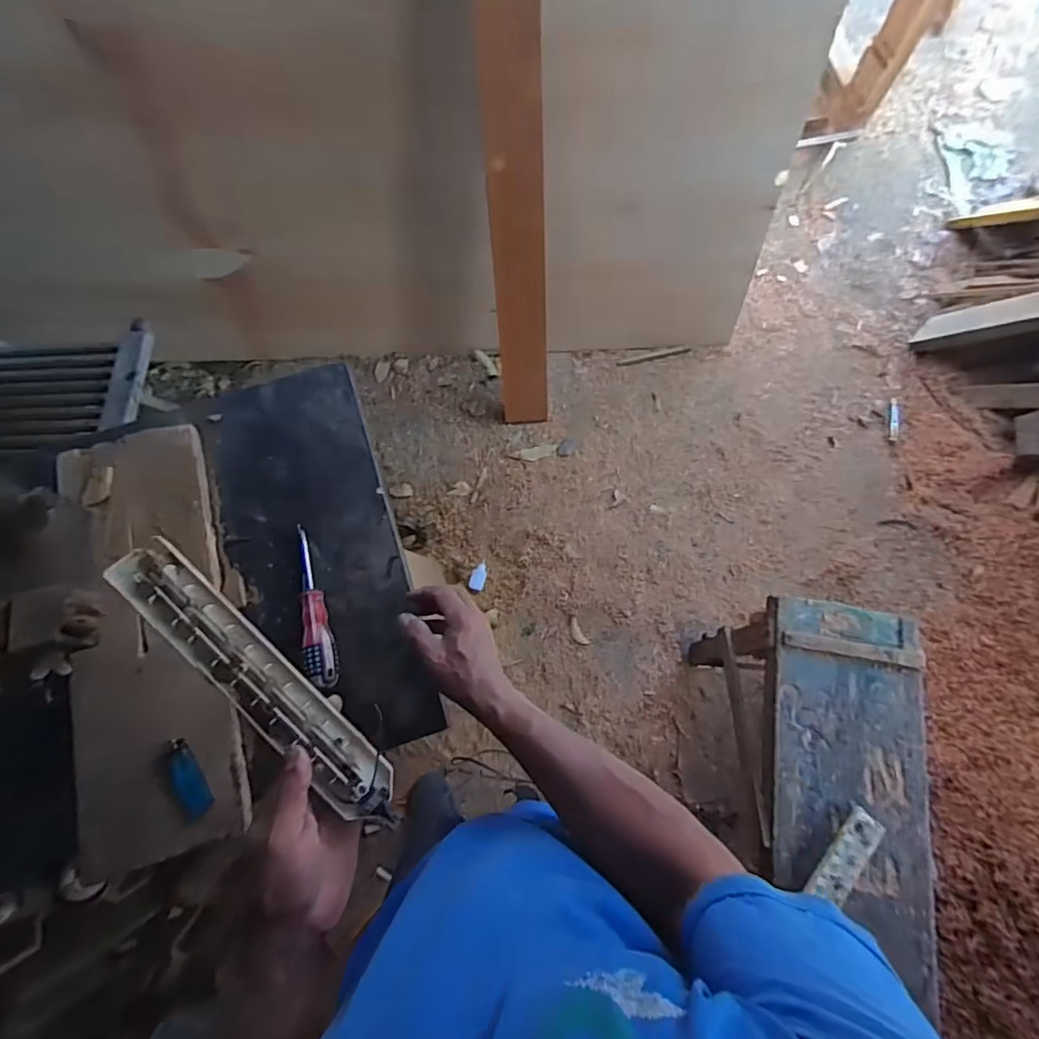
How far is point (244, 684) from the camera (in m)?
0.400
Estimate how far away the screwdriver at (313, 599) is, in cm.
61.8
